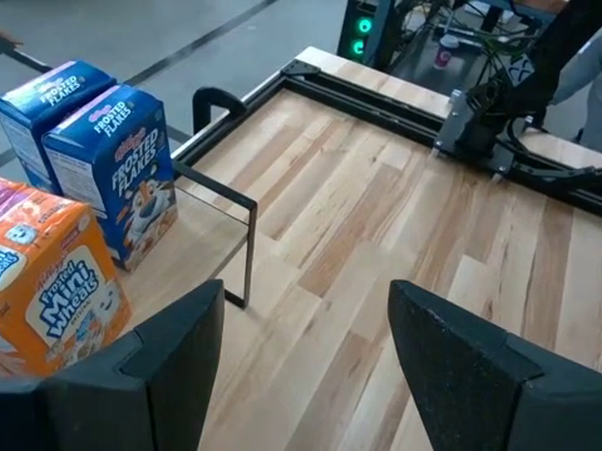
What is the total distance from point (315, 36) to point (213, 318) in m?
3.12

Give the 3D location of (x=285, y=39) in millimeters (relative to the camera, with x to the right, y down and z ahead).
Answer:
(-112, -1292, 2818)

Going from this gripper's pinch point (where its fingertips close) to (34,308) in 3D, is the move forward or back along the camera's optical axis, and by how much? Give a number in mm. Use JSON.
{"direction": "forward", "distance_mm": 84}

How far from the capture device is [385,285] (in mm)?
529

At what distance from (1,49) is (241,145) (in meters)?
2.53

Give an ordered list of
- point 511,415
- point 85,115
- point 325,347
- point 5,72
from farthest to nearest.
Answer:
1. point 5,72
2. point 325,347
3. point 85,115
4. point 511,415

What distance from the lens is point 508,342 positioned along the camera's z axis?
0.239 ft

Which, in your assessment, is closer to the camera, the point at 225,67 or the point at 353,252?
the point at 353,252

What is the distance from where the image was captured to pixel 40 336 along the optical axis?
203 mm

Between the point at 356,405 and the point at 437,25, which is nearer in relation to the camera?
the point at 356,405

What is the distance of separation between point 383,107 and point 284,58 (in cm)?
207.4

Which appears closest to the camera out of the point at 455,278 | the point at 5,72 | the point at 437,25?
the point at 455,278

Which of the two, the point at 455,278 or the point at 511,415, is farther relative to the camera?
the point at 455,278

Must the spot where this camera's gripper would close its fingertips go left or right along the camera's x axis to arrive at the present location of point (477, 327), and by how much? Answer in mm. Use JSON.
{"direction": "right", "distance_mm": 30}

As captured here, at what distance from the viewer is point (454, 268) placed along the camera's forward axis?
561 mm

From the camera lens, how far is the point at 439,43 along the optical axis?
2.42 metres

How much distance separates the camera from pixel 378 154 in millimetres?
699

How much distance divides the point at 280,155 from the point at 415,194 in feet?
0.73

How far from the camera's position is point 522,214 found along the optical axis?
2.129ft

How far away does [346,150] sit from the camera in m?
0.70

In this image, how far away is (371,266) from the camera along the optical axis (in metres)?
0.55

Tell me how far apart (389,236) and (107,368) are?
548 mm

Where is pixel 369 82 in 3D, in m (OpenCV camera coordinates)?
(0.139, -0.295, 0.846)

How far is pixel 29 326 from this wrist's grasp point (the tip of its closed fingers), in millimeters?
165

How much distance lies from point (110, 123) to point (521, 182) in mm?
657

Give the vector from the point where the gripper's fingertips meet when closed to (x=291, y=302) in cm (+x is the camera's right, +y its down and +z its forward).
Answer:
(-1.5, 7.3, 38.2)

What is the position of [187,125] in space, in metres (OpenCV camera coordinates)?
(-0.585, -0.513, 2.058)
